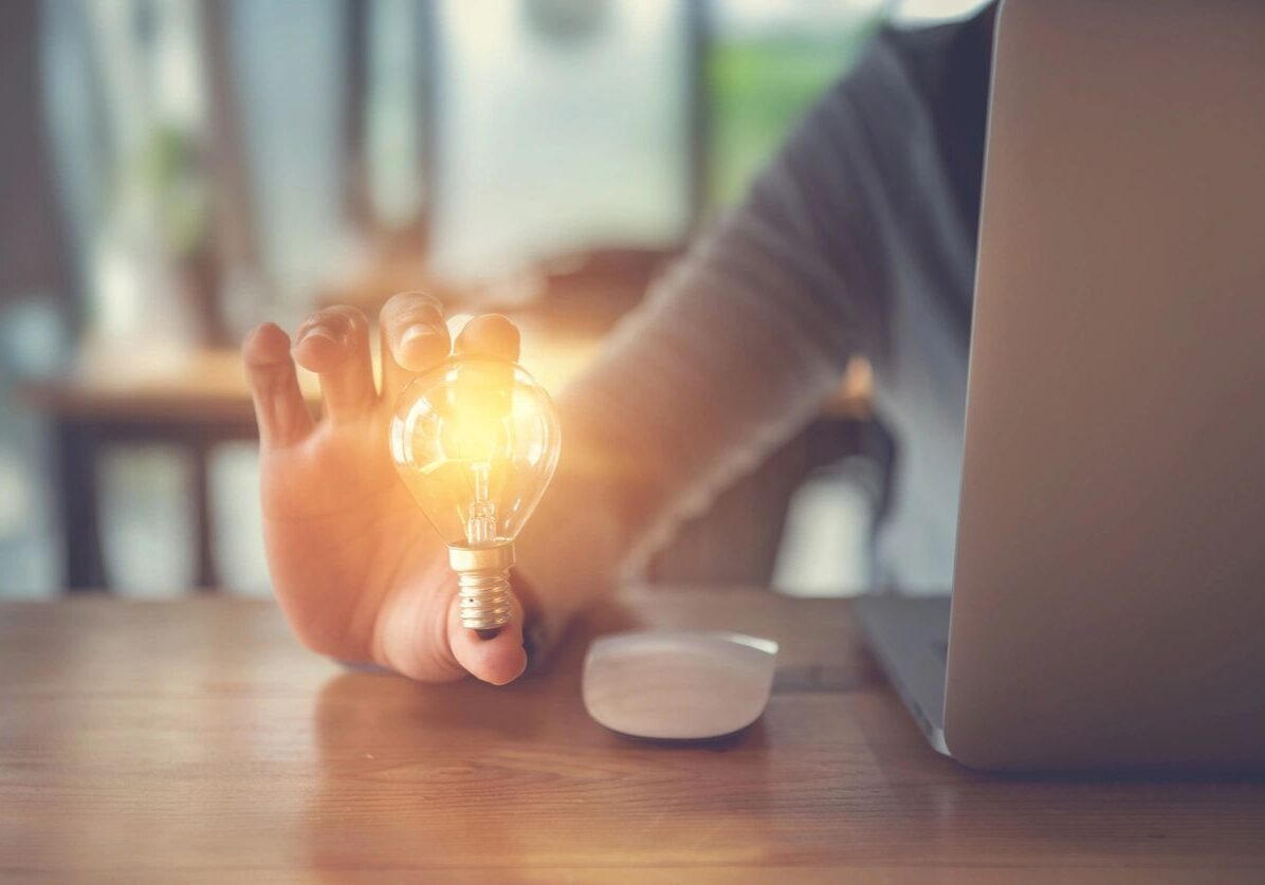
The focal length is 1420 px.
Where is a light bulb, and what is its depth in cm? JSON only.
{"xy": [477, 468], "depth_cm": 40.7}
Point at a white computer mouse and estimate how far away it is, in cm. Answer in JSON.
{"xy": [677, 683], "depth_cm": 46.1}
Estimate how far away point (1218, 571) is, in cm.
40.0
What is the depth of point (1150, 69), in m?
0.382
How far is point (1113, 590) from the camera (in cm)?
40.2
